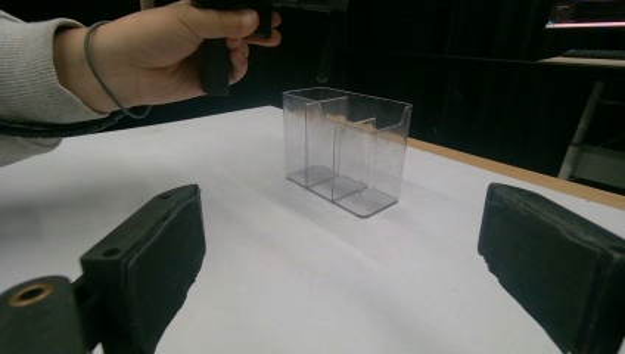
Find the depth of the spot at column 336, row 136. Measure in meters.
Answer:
0.297 meters
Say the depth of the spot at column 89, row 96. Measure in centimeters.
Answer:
27.5 centimeters
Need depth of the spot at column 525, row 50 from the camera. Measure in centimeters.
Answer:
157.5 centimeters
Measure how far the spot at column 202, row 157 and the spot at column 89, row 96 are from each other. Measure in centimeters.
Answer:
17.6 centimeters
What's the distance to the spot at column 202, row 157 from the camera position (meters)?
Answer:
0.440 meters
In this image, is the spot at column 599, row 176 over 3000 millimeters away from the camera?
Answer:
no
